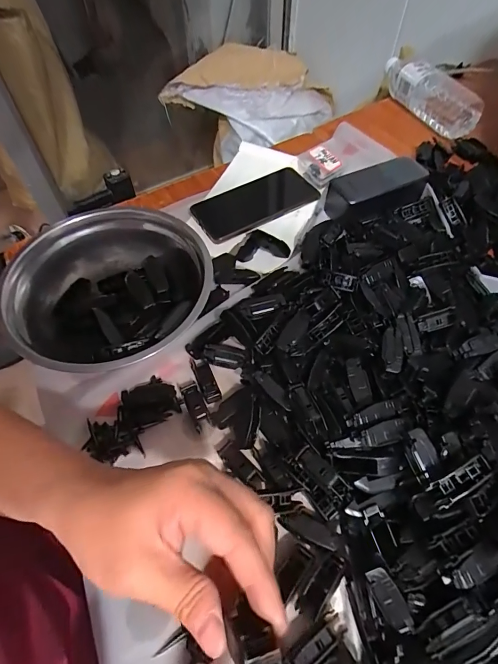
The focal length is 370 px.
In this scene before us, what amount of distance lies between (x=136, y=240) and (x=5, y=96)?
0.951 m

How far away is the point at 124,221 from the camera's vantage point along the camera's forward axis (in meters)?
0.430

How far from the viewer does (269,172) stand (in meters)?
0.529

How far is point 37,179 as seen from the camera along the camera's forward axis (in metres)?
1.249

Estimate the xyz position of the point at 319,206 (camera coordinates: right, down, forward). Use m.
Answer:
(0.096, -0.171, 0.500)

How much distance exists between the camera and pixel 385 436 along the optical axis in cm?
29.9

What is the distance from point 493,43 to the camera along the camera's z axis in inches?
28.44

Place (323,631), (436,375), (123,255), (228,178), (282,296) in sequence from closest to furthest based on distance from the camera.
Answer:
(323,631)
(436,375)
(282,296)
(123,255)
(228,178)

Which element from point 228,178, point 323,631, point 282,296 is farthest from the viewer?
point 228,178

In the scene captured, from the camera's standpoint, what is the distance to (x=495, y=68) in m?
0.627

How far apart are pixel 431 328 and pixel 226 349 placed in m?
0.200

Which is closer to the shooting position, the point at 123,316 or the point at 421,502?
the point at 421,502

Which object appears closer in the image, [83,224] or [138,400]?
[138,400]

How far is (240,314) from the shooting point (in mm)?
387

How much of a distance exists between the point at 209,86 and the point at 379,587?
3.788ft

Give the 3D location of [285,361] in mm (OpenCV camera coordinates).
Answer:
(34, 27, 351)

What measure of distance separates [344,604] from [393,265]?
12.14 inches

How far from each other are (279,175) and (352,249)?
190 millimetres

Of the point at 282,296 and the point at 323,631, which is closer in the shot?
the point at 323,631

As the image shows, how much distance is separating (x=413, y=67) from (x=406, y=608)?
707mm

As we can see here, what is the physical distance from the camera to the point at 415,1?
82.3cm

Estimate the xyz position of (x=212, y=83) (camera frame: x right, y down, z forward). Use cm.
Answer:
(-10.0, -68.3, 100.7)

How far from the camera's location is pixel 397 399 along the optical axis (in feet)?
1.047
